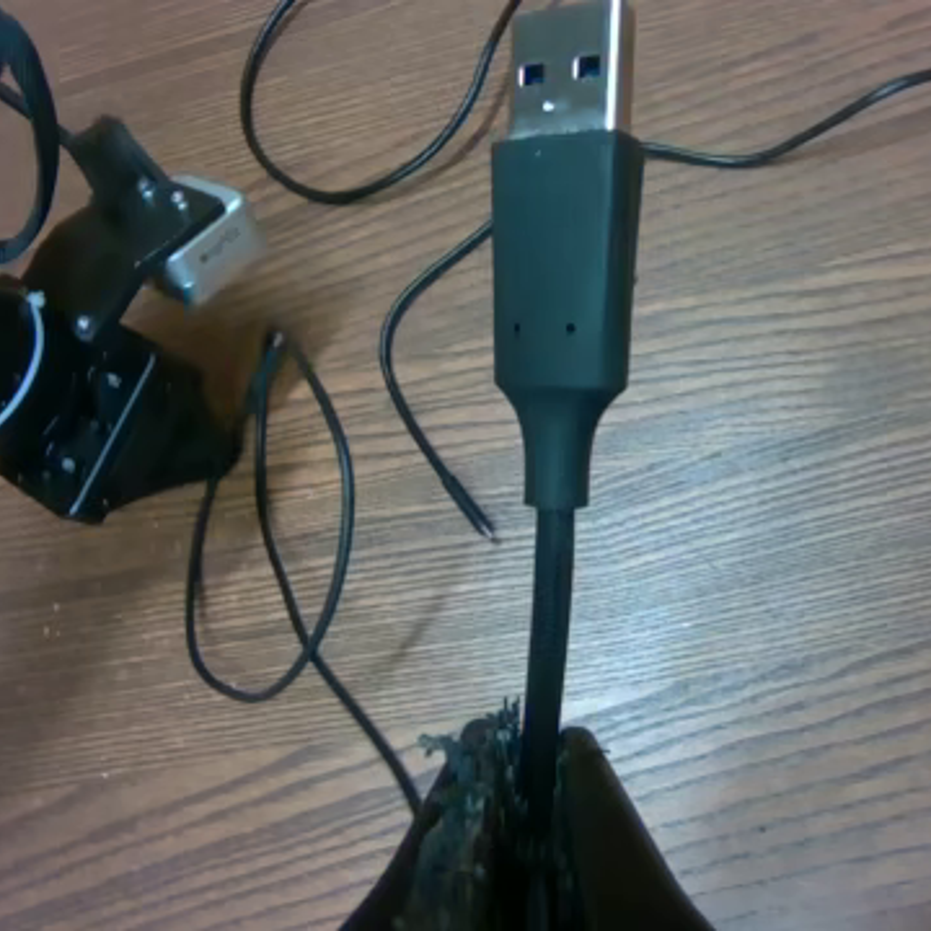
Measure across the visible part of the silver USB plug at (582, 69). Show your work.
True size ~ 1.3 cm
Opposite edges: (515, 69), (632, 69)
Size in the image = 632 - 515 = 117 px
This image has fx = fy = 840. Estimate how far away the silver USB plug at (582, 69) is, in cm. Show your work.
Distance from the camera = focal length * true size / size in the image = 840 * 1.3 / 117 = 9.3 cm
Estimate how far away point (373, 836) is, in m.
0.338
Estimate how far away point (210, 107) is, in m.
0.446
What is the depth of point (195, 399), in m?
0.335
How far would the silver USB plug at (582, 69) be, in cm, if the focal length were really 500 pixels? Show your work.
Distance from the camera = focal length * true size / size in the image = 500 * 1.3 / 117 = 5.6 cm
